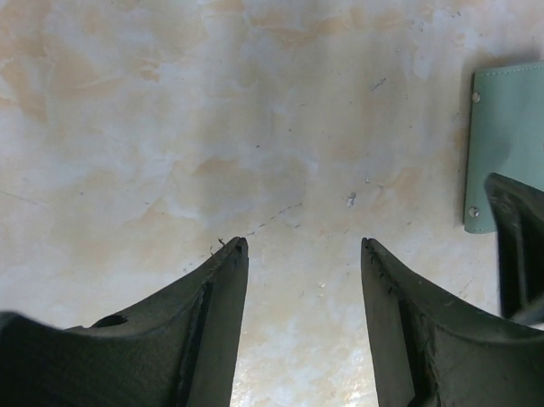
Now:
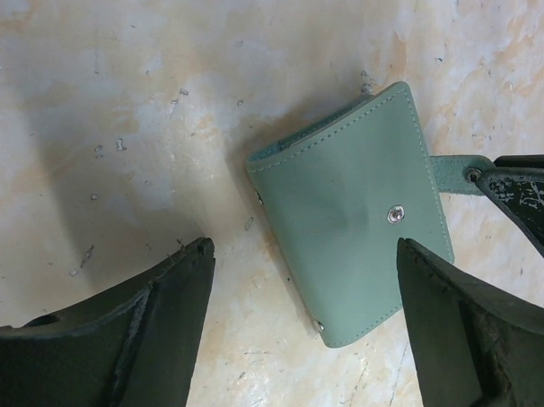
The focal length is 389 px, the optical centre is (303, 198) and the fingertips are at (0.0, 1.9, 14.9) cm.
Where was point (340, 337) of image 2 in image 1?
[481, 225]
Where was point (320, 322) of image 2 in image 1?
[476, 207]
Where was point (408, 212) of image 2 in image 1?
out of view
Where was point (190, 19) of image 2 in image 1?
out of view
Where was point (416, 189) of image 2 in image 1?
out of view
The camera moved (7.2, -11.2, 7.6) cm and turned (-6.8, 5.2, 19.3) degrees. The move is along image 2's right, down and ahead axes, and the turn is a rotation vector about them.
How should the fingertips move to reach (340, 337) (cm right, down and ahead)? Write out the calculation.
Match in image 1: (481, 225)
Lens distortion: small
With the camera's turn undone = (481, 225) rotated by (6.8, -5.2, -19.3) degrees = (433, 127)
Disparity in y = 127 - 337 = -210 px
Pixels from centre = 127 - 198 = -71 px
Depth = (focal length × move down - pixels from centre × move ahead) / disparity = (389 × (-11.2) - (-71) × 7.6) / (-210) = (-4356.8 - (-539.6)) / (-210) = -3817.2 / (-210) = 18.2 cm
Right of the camera = (x - centre x) × depth / focal length = (340 - 303) × 18.2 / 389 = 1.7 cm
Down from the camera = (y - centre y) × depth / focal length = (337 - 198) × 18.2 / 389 = 6.5 cm
From the fingertips = (right, down, depth) - fingertips = (1.7, 6.5, 18.2) - (0.0, 1.9, 14.9) = (1.7, 4.6, 3.3) cm
Would the fingertips close on that exact spot? no
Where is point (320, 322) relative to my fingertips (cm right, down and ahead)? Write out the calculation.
Match in image 1: (476, 207)
Lens distortion: small
With the camera's turn undone = (476, 207) rotated by (6.8, -5.2, -19.3) degrees = (424, 111)
Disparity in y = 111 - 322 = -211 px
Pixels from centre = 111 - 198 = -87 px
Depth = (focal length × move down - pixels from centre × move ahead) / disparity = (389 × (-11.2) - (-87) × 7.6) / (-211) = (-4356.8 - (-661.2)) / (-211) = -3695.6 / (-211) = 17.5 cm
Right of the camera = (x - centre x) × depth / focal length = (320 - 303) × 17.5 / 389 = 0.8 cm
Down from the camera = (y - centre y) × depth / focal length = (322 - 198) × 17.5 / 389 = 5.6 cm
From the fingertips = (right, down, depth) - fingertips = (0.8, 5.6, 17.5) - (0.0, 1.9, 14.9) = (0.8, 3.7, 2.6) cm
Would the fingertips close on that exact spot? no
